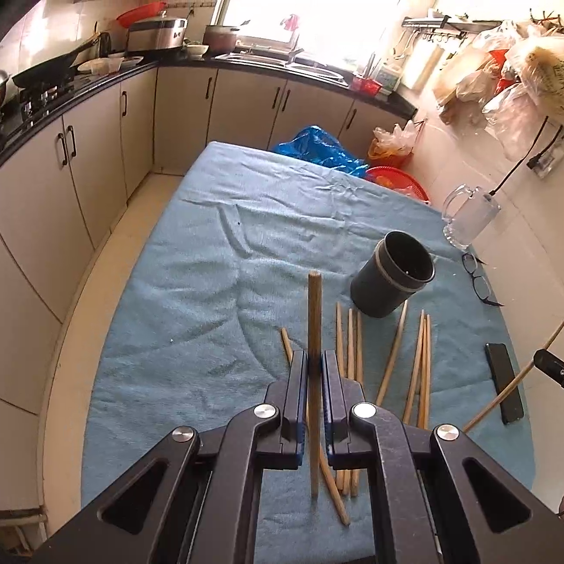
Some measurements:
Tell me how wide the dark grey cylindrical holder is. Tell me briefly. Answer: Around 69 mm across.
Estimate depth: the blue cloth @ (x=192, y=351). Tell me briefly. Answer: Estimated at 258 mm.
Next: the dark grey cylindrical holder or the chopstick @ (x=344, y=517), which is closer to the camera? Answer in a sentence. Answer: That would be the chopstick.
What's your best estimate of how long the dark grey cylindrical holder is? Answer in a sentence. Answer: I'd guess 125 mm.
